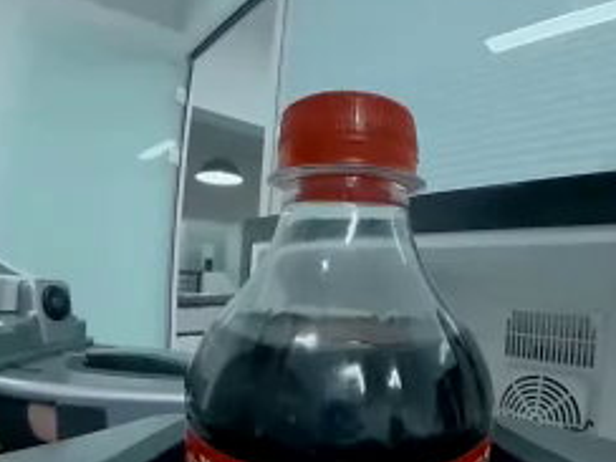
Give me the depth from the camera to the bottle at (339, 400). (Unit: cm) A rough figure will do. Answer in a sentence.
Seen from the camera, the bottle at (339, 400) lies at a depth of 7 cm.
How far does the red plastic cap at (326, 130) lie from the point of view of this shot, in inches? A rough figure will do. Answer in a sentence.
From the viewpoint of this photo, the red plastic cap at (326, 130) is 3 in away.
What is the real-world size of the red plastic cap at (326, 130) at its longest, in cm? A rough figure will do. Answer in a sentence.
The maximum extent of the red plastic cap at (326, 130) is roughly 3 cm.
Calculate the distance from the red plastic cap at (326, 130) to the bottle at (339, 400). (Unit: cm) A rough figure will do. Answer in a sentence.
The red plastic cap at (326, 130) and the bottle at (339, 400) sit about 6 cm from each other.
